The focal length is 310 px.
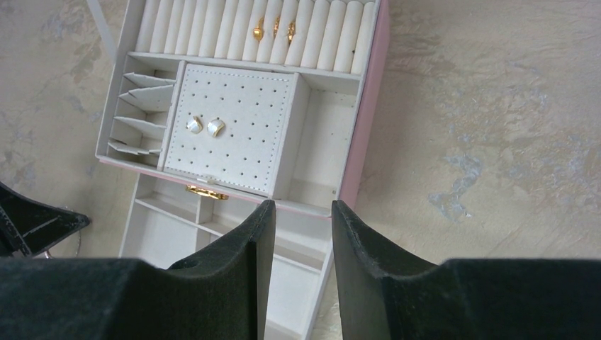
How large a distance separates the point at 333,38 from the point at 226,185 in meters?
0.141

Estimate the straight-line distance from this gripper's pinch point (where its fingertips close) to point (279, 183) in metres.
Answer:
0.090

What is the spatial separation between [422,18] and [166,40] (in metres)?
0.236

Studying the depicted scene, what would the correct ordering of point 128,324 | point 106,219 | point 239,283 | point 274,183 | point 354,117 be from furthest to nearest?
1. point 106,219
2. point 274,183
3. point 354,117
4. point 239,283
5. point 128,324

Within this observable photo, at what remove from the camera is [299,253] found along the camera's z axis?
0.960ft

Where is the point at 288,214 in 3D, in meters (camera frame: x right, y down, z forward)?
(-0.018, 0.038, 0.299)

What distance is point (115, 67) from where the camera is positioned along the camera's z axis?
0.891 feet

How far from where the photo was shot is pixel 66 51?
41.0 centimetres

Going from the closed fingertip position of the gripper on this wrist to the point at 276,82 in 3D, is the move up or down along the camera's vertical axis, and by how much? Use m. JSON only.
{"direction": "up", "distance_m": 0.087}

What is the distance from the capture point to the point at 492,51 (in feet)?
0.865

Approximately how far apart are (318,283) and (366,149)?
128 mm

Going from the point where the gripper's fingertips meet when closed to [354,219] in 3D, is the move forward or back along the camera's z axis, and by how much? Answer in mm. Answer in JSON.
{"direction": "back", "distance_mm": 34}

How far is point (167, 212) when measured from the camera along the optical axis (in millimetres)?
316

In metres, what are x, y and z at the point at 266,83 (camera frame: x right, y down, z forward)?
(-0.032, -0.072, 0.241)

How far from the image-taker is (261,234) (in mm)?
100

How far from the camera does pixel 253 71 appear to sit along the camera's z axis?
24.6cm

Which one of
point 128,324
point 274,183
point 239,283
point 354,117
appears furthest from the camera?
point 274,183

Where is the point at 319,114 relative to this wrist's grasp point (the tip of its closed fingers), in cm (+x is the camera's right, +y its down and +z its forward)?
(1.3, -6.6, 11.0)

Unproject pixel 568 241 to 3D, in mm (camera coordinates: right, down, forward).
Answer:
(207, 53, 240)

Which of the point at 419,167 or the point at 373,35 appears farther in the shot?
the point at 419,167

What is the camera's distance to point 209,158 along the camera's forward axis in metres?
0.251

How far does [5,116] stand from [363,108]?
52.3cm

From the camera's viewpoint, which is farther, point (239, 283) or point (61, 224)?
point (61, 224)

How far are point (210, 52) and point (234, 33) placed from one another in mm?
26

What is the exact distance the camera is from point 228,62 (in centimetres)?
24.8

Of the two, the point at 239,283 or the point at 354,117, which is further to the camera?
the point at 354,117

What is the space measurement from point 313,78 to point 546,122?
19.4 centimetres
